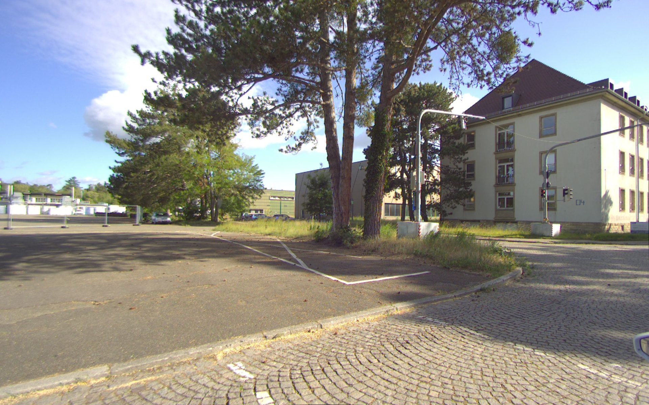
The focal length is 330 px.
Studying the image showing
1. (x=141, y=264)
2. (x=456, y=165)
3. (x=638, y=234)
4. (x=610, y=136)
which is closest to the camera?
(x=141, y=264)

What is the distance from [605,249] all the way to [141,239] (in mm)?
18508

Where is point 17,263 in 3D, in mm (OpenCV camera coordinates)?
(-6997, 1277, 7527)

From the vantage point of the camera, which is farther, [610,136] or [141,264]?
[610,136]

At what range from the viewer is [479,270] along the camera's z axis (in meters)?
8.05

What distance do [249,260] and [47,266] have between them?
4.38m

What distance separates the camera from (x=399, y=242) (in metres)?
12.5

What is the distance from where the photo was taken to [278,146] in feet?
63.2

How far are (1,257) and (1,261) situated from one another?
23.6 inches

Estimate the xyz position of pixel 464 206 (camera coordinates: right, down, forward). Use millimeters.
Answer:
(16476, 214, 39811)

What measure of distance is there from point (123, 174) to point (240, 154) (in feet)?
44.6

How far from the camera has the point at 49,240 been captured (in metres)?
11.5

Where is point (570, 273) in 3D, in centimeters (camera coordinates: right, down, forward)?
(621, 168, 848)

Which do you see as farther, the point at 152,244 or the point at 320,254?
the point at 152,244

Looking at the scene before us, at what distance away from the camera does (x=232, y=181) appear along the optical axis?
40.9m

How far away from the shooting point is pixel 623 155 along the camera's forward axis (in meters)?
33.1

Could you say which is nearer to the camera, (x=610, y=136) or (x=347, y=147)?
(x=347, y=147)

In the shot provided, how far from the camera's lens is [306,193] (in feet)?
141

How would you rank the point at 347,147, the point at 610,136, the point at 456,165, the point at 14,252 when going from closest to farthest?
the point at 14,252
the point at 347,147
the point at 610,136
the point at 456,165

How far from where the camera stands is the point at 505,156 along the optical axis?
38902 millimetres

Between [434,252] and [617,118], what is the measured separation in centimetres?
3524

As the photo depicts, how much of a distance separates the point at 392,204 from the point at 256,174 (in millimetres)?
29847

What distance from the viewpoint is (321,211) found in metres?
45.8
